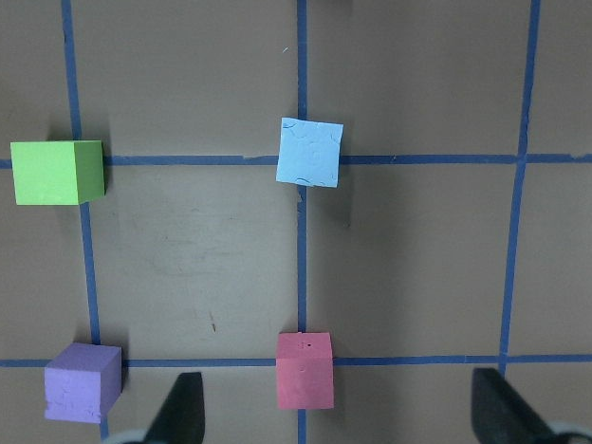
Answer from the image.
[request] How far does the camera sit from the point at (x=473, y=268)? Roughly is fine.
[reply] In camera coordinates, the point at (x=473, y=268) has a depth of 0.50 m.
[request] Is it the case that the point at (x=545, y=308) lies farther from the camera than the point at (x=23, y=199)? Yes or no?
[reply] yes
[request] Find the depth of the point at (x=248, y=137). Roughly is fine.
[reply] The image puts the point at (x=248, y=137) at a depth of 0.48 m.
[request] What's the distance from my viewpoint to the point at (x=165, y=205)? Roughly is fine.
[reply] The camera is separated from the point at (x=165, y=205) by 0.49 m.
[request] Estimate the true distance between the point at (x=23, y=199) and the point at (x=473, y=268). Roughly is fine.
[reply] The distance from the point at (x=23, y=199) to the point at (x=473, y=268) is 0.48 m.
